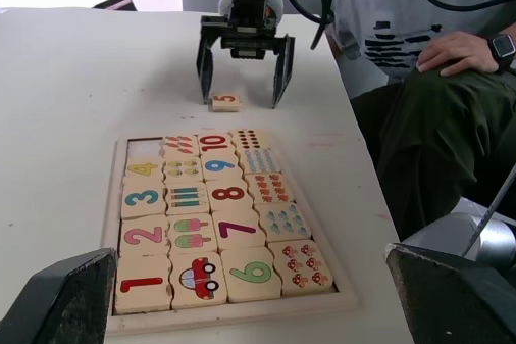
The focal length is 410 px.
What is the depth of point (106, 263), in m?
0.097
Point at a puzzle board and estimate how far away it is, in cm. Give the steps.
Position in the image: (213, 229)
Edge pixels: (102, 239), (315, 217)
Apparent span = sqrt((315 - 102)^2 + (239 - 217)^2) = 214 px
Physical span: about 13.2 cm
Depth = focal length * physical span / apparent span = 410 * 13.2 / 214 = 25.3 cm
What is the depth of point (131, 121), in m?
0.373
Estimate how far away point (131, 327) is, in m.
0.192
